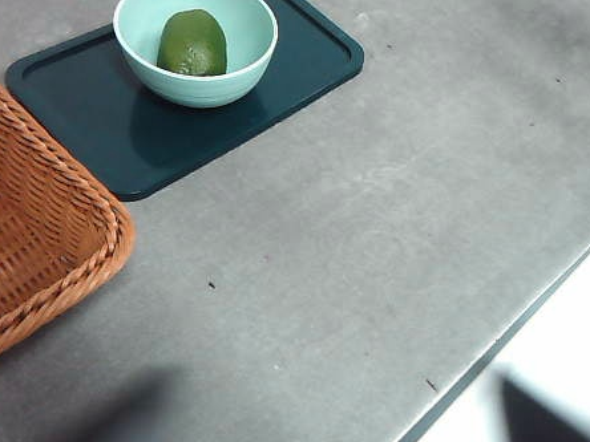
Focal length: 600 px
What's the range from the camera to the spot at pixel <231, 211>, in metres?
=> The depth is 0.442 metres.
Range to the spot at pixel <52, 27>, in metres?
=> It's about 0.536 metres away.
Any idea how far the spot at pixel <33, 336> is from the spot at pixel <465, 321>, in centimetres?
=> About 27.7 centimetres.
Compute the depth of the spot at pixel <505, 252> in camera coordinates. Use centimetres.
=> 44.7 centimetres, roughly.
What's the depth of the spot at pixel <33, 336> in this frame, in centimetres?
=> Its depth is about 37.3 centimetres.
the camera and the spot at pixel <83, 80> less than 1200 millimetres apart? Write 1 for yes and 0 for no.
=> 1
